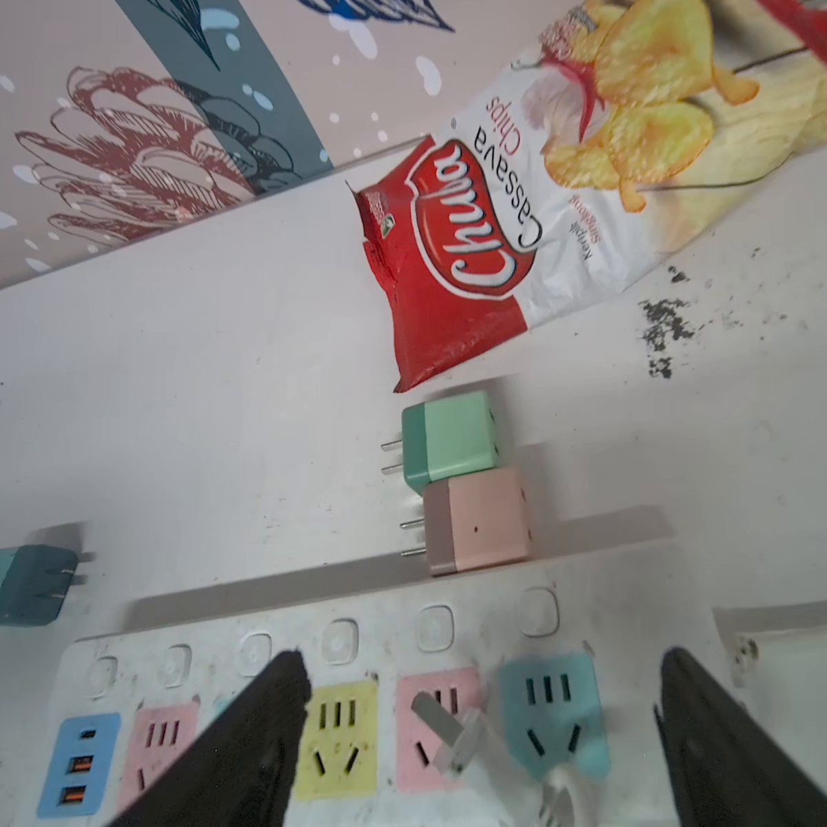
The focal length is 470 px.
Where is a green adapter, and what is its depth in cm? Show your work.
Position in the image: (453, 440)
Edges: (402, 453), (494, 427)
Span in the image = √((494 - 402)² + (453 - 427)²) = 96 px
Real span ≈ 4.7 cm
Depth = focal length · real span / span in the image = 470 · 4.7 / 96 = 23.0 cm
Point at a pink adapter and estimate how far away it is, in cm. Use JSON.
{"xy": [479, 519], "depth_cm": 20.5}
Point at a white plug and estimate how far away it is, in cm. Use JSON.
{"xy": [458, 741], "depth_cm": 13.9}
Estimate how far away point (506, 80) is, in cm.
28.3
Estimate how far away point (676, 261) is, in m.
0.263
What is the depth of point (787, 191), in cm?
26.1
